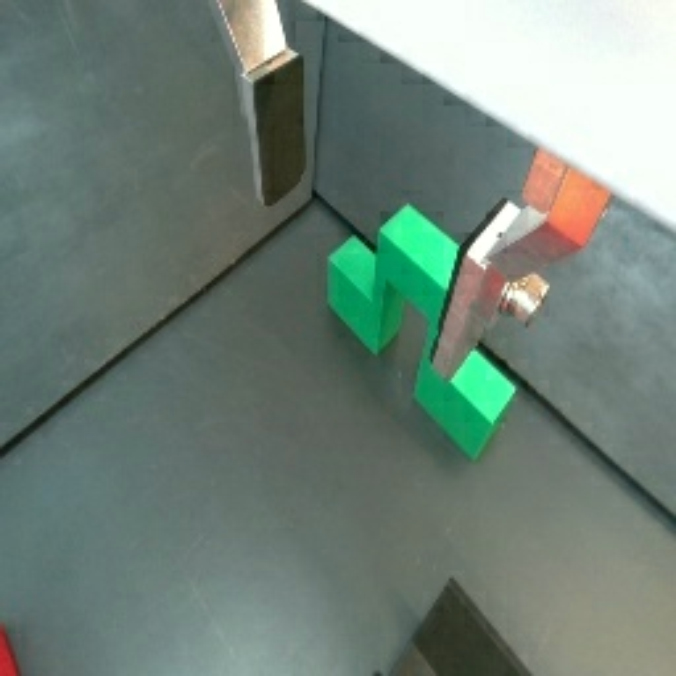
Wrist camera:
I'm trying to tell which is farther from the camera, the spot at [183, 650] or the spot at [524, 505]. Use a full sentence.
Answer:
Of the spot at [183, 650] and the spot at [524, 505], the camera is farther from the spot at [524, 505].
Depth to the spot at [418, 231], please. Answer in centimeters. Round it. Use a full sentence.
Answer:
The camera is separated from the spot at [418, 231] by 28 cm.
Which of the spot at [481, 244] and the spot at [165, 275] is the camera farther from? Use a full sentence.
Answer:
Measured from the camera, the farther of the spot at [481, 244] and the spot at [165, 275] is the spot at [165, 275].
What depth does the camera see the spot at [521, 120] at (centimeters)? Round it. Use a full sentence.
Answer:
The range from the camera to the spot at [521, 120] is 7 cm.
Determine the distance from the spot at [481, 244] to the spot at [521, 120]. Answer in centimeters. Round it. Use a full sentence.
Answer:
Between the spot at [481, 244] and the spot at [521, 120], the distance is 4 cm.
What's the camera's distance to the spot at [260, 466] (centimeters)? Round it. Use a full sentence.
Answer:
In this image, the depth of the spot at [260, 466] is roughly 31 cm.
